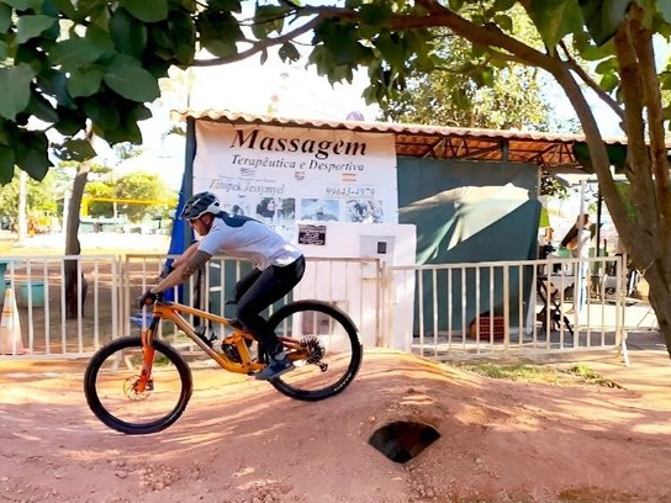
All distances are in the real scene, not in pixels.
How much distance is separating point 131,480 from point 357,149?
6818mm

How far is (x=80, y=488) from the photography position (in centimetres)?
393

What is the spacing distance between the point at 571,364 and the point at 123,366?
16.7 ft

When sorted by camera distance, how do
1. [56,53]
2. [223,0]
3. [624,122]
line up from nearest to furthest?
[56,53]
[223,0]
[624,122]

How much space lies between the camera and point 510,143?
10882 millimetres

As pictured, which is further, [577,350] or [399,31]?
[577,350]

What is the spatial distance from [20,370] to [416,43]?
5937mm

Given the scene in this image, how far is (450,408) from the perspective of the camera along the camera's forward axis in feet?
16.0

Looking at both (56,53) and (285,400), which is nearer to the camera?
(56,53)

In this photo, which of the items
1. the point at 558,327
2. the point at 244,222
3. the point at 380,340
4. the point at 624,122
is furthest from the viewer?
the point at 558,327

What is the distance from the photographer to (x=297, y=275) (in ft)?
17.2

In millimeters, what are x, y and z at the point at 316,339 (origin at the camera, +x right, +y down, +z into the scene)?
(-147, 673, 5514)

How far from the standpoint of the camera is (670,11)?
1.36m

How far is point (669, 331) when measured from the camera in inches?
125

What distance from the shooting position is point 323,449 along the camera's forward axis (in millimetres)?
4371

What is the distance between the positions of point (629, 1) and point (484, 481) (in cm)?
320

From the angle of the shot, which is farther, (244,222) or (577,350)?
(577,350)

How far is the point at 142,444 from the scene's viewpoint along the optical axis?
15.7 ft

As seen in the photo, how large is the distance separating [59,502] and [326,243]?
191 inches

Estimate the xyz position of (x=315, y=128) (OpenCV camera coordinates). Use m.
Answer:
(-0.28, -1.66, 9.75)

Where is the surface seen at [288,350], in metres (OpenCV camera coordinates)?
(-0.35, 0.74, 5.37)

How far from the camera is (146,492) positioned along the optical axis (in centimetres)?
393

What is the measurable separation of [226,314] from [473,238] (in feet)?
12.6
